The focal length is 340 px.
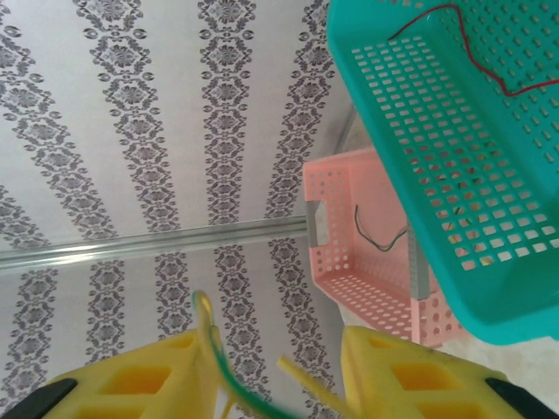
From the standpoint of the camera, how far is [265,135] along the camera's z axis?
2.009ft

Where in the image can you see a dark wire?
[381, 249]

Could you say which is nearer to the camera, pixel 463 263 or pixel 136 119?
pixel 463 263

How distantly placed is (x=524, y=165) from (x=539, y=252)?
75mm

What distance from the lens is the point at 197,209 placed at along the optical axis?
74.9 centimetres

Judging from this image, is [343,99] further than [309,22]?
Yes

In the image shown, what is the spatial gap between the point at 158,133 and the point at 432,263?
46.4cm

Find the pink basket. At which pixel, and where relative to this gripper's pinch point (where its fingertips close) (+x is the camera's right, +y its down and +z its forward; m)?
(336, 227), offset (0.098, -0.011, 0.500)

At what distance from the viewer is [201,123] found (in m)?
0.556

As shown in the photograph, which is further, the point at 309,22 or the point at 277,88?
the point at 277,88

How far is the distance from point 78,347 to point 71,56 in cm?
53.6

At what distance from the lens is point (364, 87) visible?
1.079 feet

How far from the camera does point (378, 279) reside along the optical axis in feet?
1.742

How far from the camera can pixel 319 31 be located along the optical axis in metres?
0.465

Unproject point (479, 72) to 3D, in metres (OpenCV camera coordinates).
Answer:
(0.181, -0.128, 0.309)

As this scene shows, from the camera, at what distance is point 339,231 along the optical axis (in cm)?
59.5

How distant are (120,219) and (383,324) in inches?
22.32

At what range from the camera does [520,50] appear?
0.271 metres

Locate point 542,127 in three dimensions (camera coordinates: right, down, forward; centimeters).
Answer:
(20.2, -6.6, 26.1)
